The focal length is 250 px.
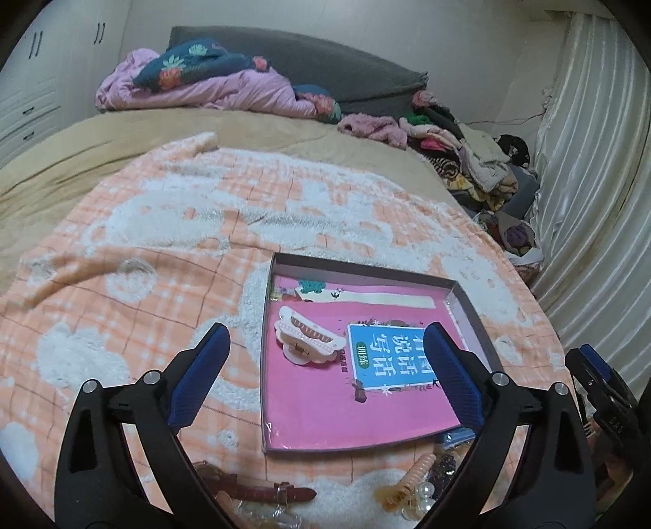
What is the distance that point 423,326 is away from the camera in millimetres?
328

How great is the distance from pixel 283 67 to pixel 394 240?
171.9 cm

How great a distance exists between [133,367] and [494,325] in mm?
539

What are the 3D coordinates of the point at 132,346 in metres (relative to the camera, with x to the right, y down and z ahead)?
(-0.197, 0.090, 0.189)

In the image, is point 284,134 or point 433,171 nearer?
point 284,134

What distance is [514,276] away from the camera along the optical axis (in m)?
0.543

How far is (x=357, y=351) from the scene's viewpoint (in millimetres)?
269

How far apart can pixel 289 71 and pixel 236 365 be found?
6.349 feet

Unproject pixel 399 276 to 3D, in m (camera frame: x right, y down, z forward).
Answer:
(0.111, 0.026, 0.361)

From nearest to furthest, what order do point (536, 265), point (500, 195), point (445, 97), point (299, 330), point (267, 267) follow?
point (299, 330), point (267, 267), point (536, 265), point (500, 195), point (445, 97)

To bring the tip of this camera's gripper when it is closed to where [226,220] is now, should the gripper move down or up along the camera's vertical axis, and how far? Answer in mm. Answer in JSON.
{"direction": "up", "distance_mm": 97}

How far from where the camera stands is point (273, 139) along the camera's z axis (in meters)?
0.811

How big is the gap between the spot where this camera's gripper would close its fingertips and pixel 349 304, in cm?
19.5

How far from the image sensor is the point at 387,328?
306mm

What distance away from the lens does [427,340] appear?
0.106 m

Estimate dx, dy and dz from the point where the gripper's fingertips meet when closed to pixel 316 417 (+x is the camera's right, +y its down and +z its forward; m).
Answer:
(-0.007, 0.113, 0.070)

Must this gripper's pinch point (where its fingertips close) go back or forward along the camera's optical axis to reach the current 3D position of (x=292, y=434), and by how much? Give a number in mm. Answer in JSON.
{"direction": "forward", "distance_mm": 51}

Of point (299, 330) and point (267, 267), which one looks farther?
point (267, 267)

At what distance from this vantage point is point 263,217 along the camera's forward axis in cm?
41.1

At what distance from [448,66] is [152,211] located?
2.377m

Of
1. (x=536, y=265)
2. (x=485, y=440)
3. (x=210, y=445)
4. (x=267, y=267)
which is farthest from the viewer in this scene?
(x=536, y=265)

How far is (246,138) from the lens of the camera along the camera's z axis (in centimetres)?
75.7

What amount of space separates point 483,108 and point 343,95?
4.397ft

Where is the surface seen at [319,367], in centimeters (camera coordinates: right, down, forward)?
(-0.6, 11.2, 24.3)

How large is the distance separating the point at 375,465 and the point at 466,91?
8.251ft

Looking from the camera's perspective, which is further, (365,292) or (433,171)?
(433,171)

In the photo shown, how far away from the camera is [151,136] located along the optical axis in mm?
618
